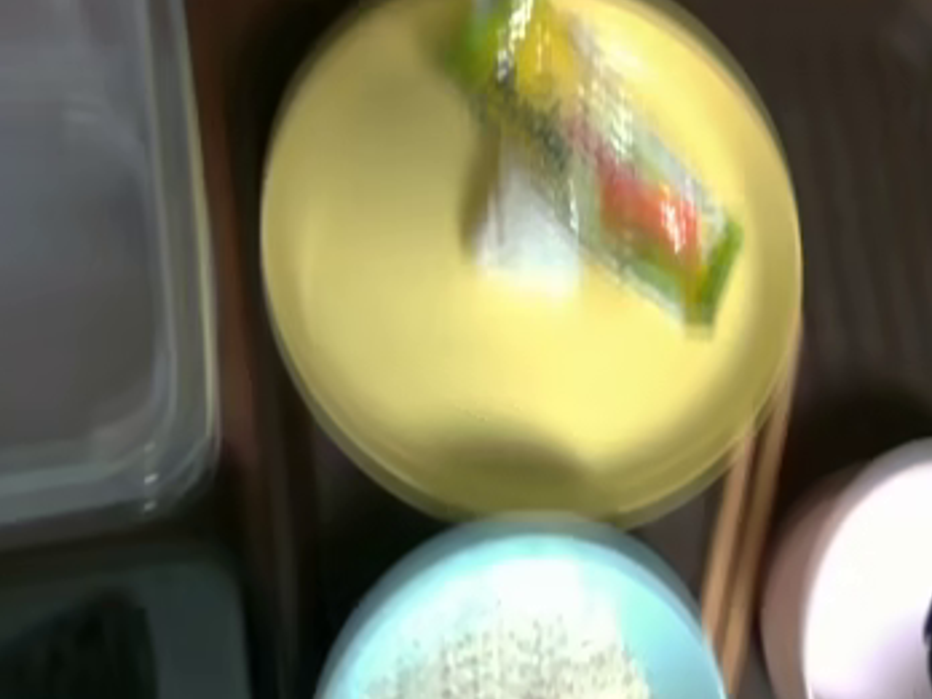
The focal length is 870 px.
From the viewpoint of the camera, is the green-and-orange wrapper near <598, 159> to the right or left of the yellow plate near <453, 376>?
Right.

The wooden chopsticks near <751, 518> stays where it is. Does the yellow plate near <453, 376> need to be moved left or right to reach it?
Right.

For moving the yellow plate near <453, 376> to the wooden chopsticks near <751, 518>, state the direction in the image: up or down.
Down.

